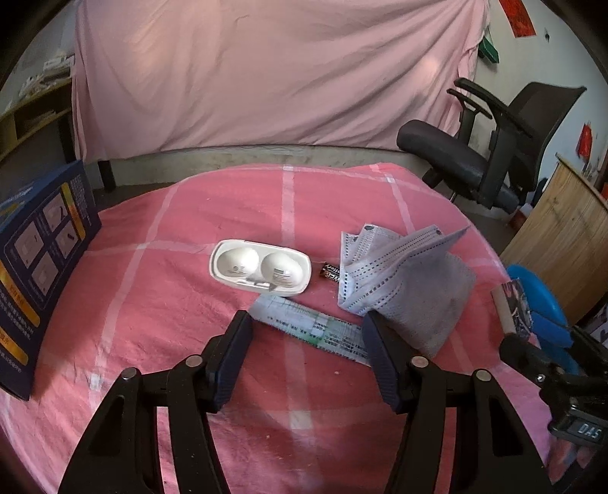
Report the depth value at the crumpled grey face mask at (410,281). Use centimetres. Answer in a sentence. Along the camera's viewing axis, the crumpled grey face mask at (410,281) is 11.3 centimetres out.
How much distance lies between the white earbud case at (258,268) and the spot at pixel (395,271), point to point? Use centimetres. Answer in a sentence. The distance separating the white earbud case at (258,268) and the spot at pixel (395,271) is roughly 7.4 centimetres.
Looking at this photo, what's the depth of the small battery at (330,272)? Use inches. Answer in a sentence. The small battery at (330,272) is at a depth of 5.6 inches.
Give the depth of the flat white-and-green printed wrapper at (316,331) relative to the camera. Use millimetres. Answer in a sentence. In this image, the depth of the flat white-and-green printed wrapper at (316,331) is roughly 115 millimetres.
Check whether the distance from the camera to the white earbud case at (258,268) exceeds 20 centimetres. Nope.
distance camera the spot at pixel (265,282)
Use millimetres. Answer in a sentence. The camera sees the spot at pixel (265,282) at a depth of 128 millimetres.
